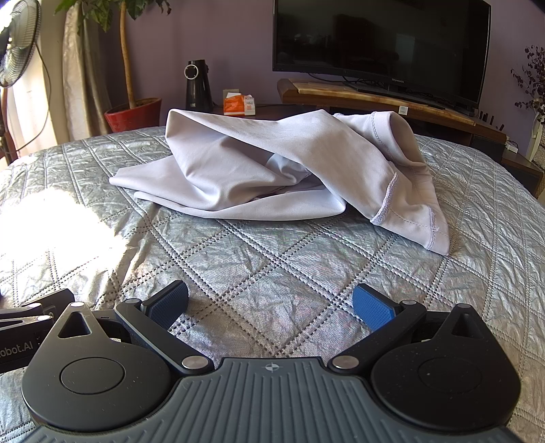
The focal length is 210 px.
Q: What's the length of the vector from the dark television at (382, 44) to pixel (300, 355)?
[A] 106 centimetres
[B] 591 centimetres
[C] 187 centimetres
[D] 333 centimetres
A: A
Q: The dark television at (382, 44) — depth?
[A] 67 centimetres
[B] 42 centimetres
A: A
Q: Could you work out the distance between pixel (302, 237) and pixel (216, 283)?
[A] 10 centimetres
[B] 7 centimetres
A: B
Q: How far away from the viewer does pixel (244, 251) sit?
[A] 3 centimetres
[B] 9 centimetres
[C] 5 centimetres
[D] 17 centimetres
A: D
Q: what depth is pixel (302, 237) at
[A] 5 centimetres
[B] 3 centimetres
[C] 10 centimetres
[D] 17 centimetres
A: D
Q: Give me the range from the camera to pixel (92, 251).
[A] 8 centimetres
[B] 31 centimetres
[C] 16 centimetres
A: C
